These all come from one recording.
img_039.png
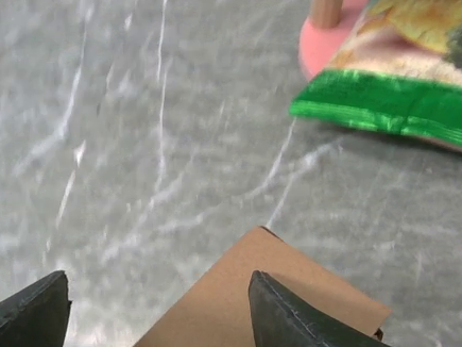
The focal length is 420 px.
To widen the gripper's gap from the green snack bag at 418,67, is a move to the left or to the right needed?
Left

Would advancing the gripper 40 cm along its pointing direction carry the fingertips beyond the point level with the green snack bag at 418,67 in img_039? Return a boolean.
True

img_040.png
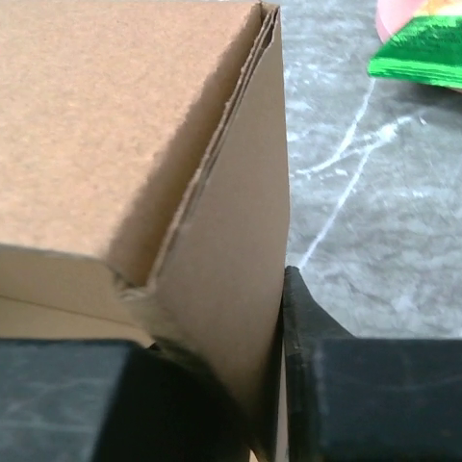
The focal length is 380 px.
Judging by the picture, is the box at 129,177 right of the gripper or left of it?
Left

